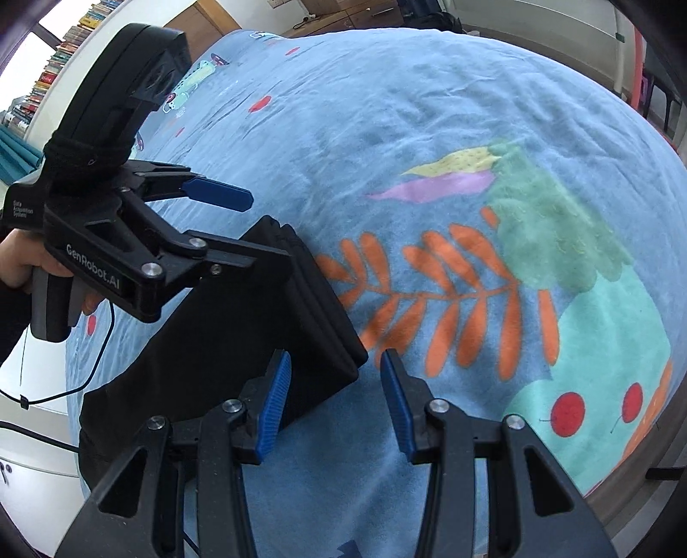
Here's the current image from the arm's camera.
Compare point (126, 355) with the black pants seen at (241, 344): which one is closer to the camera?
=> the black pants seen at (241, 344)
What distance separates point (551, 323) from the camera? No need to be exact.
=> 0.09 m
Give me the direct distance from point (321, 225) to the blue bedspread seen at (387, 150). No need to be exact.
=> 0.07 m
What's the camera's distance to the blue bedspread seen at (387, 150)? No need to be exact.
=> 0.16 m
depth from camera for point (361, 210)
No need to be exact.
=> 0.15 m
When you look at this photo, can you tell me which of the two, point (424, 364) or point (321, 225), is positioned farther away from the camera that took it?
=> point (321, 225)
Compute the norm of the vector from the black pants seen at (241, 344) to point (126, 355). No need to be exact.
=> 0.22 m
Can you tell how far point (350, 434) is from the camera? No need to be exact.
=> 0.12 m
